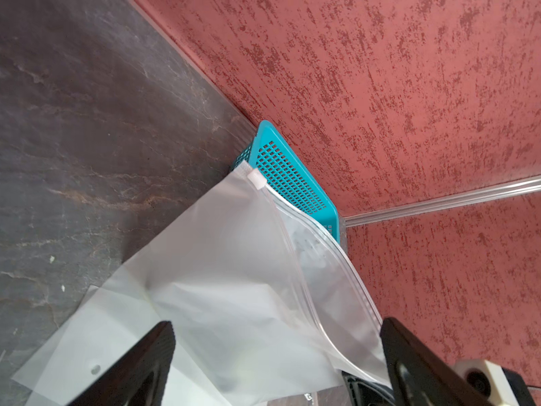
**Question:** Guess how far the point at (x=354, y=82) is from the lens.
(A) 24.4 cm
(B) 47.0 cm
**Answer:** (B) 47.0 cm

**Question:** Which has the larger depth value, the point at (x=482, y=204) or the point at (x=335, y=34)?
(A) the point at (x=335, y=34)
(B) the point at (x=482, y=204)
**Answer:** (B) the point at (x=482, y=204)

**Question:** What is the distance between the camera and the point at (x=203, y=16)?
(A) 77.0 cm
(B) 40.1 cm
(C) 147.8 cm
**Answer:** (B) 40.1 cm

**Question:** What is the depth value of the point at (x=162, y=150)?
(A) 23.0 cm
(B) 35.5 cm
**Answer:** (B) 35.5 cm

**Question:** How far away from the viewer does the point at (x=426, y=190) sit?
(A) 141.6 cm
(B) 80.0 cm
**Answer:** (B) 80.0 cm

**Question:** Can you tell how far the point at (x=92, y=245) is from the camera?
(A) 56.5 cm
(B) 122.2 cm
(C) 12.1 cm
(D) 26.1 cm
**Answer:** (D) 26.1 cm

